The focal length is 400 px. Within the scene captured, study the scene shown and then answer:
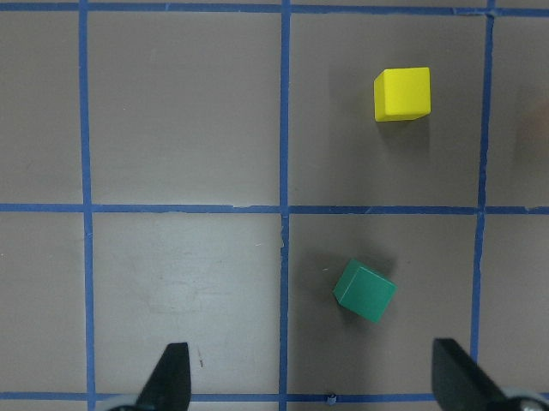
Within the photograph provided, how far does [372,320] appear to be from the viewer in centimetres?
44.3

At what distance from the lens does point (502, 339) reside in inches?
19.69

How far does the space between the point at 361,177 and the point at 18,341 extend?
47.0 centimetres

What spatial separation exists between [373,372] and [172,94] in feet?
1.39

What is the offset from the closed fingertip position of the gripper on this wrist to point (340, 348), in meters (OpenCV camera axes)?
(0.068, 0.119, 0.337)

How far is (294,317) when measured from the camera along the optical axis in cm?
49.4

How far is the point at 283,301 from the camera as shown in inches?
19.40

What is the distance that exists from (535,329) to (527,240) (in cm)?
11.5

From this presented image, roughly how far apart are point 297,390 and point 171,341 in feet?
0.56

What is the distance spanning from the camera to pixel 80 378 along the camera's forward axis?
0.50 metres

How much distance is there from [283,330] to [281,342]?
17 millimetres

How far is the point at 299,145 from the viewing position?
1.574 feet

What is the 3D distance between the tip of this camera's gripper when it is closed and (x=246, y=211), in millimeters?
332

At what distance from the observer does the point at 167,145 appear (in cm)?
47.8

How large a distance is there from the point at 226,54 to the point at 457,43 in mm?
275

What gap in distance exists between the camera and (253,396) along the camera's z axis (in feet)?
1.64

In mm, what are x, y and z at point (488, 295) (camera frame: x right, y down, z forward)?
(264, 111, 496)

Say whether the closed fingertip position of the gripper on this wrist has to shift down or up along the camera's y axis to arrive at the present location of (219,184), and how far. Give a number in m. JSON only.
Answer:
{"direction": "up", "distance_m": 0.085}

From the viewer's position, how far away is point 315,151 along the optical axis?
481 mm

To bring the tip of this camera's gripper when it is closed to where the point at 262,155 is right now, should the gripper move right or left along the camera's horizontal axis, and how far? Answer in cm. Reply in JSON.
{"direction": "left", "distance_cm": 3.0}

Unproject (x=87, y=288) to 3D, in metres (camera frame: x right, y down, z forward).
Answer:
(-0.232, 0.101, 0.489)

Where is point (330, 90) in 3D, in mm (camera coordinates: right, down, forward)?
(64, -140, 476)
